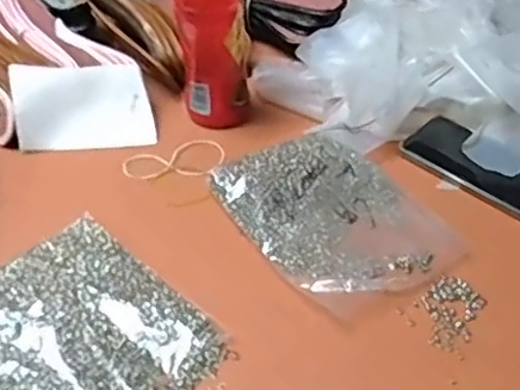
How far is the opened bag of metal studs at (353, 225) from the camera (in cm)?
56.3
